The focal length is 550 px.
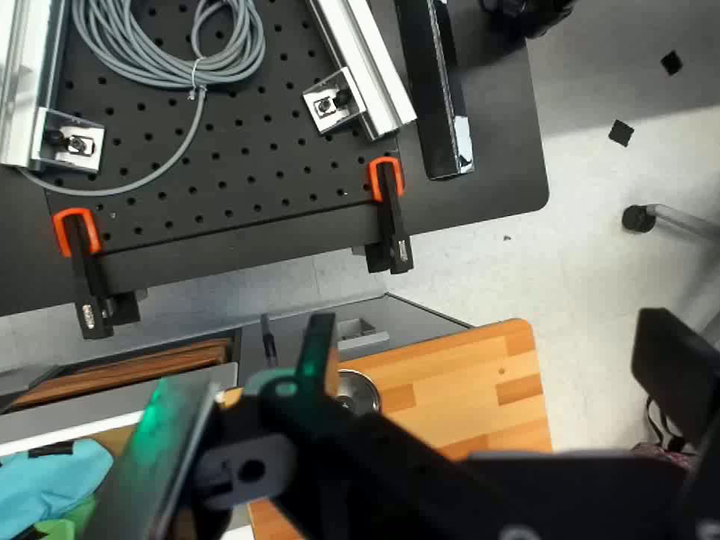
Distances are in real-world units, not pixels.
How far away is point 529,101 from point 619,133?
896mm

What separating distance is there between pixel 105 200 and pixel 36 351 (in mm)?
828

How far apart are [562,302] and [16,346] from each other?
1.176 m

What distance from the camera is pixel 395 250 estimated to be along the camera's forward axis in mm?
477

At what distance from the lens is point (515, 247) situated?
4.142 ft

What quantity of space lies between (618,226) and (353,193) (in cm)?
102.1

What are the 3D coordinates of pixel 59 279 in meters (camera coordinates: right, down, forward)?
(-0.252, 0.008, 0.481)

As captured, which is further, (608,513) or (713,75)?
(713,75)

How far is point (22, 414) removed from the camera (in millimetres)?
741

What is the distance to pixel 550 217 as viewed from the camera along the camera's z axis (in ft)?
4.170

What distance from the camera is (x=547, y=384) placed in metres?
1.303

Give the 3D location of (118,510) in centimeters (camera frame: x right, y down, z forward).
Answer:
(-3.4, 3.4, 8.0)

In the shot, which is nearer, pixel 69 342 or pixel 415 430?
pixel 415 430

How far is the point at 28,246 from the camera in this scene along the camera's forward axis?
0.475 m

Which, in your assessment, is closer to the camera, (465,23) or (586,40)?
(465,23)

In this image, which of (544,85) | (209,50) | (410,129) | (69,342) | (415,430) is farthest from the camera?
(544,85)

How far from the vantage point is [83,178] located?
1.536 feet

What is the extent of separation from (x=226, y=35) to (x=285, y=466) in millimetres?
446

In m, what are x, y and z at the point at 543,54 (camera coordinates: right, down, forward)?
(0.422, -0.496, 1.241)

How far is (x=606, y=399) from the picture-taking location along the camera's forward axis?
1.335m

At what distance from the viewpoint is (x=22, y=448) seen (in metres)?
0.633

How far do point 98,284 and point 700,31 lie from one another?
4.801 ft

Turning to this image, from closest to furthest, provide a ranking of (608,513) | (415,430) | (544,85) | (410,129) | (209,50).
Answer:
(608,513) < (209,50) < (410,129) < (415,430) < (544,85)
